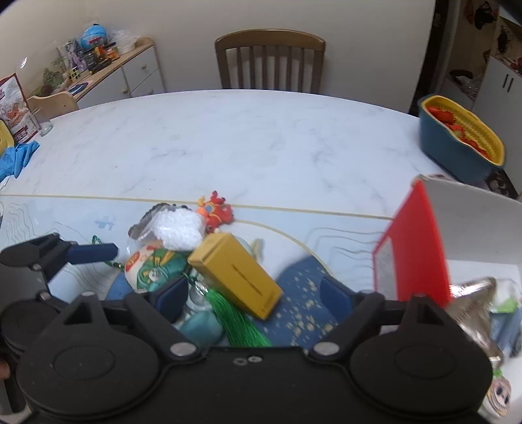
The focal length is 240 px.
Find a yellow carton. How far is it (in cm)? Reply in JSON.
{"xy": [220, 258], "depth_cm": 16.5}
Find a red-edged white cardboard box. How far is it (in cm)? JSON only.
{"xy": [452, 233], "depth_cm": 18.4}
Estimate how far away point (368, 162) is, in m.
0.317
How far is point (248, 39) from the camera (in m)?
0.799
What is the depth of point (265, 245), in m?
0.248
